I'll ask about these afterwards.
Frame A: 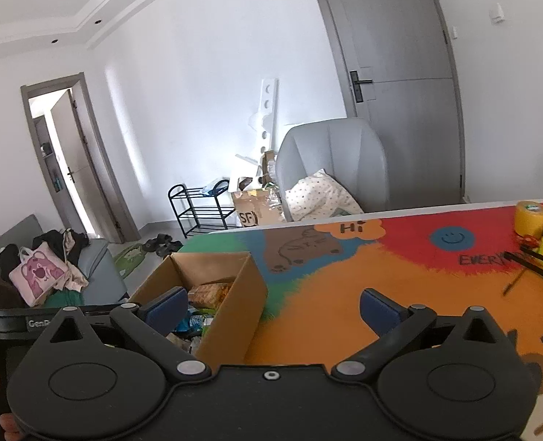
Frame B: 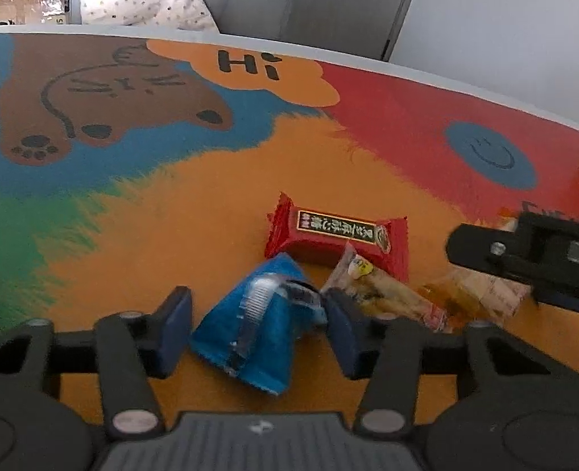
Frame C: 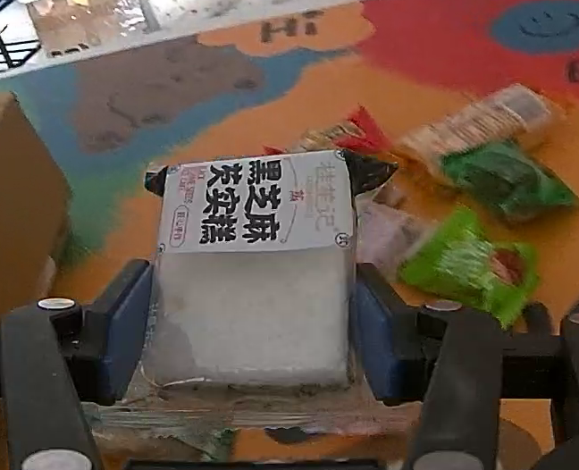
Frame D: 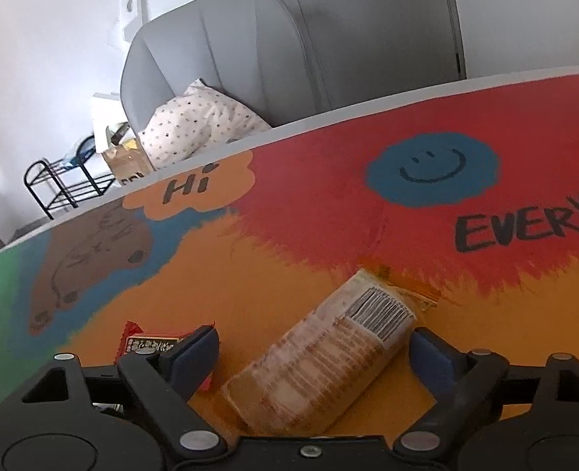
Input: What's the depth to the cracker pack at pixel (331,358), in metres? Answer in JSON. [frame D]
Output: {"value_m": 0.14}
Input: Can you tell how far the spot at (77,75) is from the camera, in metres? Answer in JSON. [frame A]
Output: {"value_m": 2.07}
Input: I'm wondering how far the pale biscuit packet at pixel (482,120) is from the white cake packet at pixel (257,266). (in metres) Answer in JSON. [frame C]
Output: {"value_m": 0.26}
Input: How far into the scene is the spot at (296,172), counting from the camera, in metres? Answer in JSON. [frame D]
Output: {"value_m": 0.30}
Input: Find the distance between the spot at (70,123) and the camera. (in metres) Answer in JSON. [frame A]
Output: {"value_m": 2.37}
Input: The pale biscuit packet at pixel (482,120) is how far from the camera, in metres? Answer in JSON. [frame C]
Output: {"value_m": 0.36}
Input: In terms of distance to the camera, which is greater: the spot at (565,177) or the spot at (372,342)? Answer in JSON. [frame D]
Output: {"value": "spot at (565,177)"}
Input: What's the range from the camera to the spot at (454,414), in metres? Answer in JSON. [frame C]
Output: {"value_m": 0.07}
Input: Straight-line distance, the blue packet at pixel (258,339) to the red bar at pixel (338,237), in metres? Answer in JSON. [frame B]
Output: {"value_m": 0.07}
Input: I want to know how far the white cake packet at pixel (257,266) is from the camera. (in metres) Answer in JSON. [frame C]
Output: {"value_m": 0.13}
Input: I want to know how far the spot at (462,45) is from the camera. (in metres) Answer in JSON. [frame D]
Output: {"value_m": 1.55}
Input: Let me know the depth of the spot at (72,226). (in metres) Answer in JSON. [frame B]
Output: {"value_m": 0.18}
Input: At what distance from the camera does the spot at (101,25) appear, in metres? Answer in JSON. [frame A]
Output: {"value_m": 1.84}
